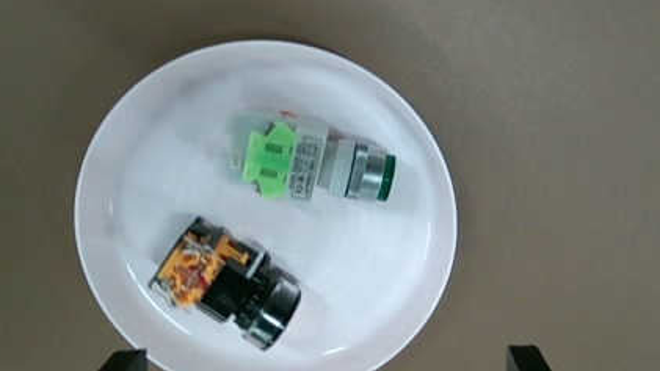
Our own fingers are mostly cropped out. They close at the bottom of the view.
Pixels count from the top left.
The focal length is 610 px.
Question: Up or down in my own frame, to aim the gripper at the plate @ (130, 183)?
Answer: up

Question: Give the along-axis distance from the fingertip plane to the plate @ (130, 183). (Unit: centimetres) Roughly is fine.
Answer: 14 cm

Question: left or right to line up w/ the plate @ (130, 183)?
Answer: left

